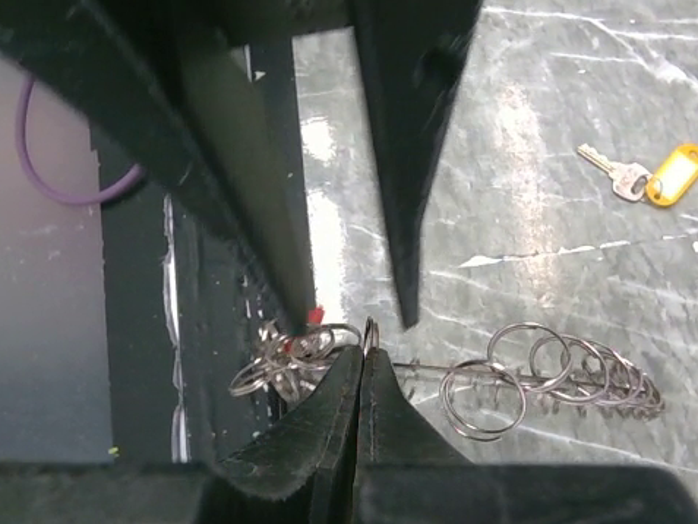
Find the depth of the spot at column 571, row 40. 40.2cm
Find the depth of the spot at column 293, row 183. 42.5cm
Find the depth of the spot at column 536, row 40. 40.7cm
Find the depth of the spot at column 360, row 13. 8.7cm
Find the depth of the spot at column 92, row 167. 45.5cm
